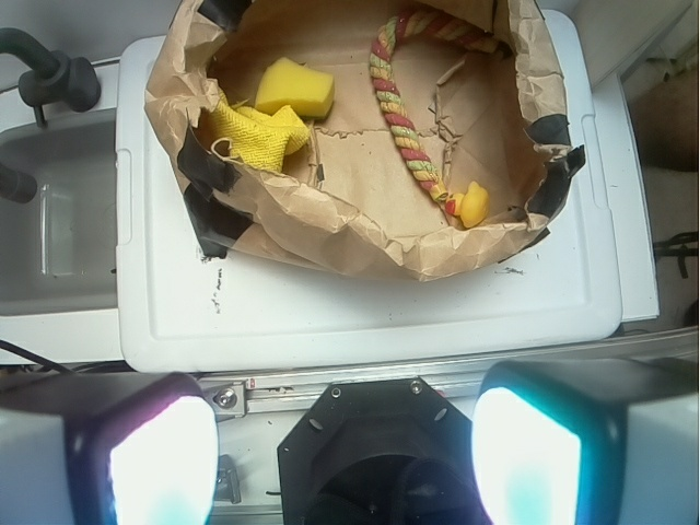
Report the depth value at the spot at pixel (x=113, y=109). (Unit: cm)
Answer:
around 31.9 cm
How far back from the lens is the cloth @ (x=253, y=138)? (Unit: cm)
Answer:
around 24.0 cm
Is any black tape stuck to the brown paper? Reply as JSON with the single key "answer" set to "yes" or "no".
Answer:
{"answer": "yes"}
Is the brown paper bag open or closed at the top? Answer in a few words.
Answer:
Open at the top
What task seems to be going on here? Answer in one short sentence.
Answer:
The gripper seems to be picking up or putting away small items in a paper container.
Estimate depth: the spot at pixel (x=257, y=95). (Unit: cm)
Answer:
around 27.7 cm
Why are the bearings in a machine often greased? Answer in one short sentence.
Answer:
Grease reduces friction and wear between the moving parts.
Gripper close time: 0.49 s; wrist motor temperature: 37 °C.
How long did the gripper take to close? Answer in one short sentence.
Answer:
The gripper took 0.49 s to close.
